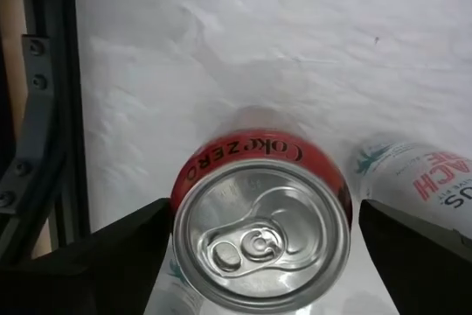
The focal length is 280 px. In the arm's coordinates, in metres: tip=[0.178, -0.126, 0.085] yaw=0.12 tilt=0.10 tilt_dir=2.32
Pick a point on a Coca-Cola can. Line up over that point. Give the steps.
Coca-Cola can: pixel (262, 198)
Spot straight below the gripper: (264, 209)
Gap right in the image ≈ -0.002 m
Gap up in the image ≈ 0.011 m
Image right, in the arm's axes = (cos(yaw), sin(yaw)) = (cos(0.12), sin(0.12)) = (0.993, 0.120)
Image up, in the arm's axes = (-sin(yaw), cos(yaw)) = (-0.120, 0.993)
Move = gap right × image right + gap up × image up = -0.002 × (0.993, 0.120) + 0.011 × (-0.120, 0.993) = (-0.003, 0.011) m
Target = tip + move = (0.178, -0.126) + (-0.003, 0.011) = (0.175, -0.115) m
Distance to move = √((-0.003)² + 0.011²) = 0.011 m
Lined up before moving (within 0.02 m)? 0.011 < 0.02, so yes
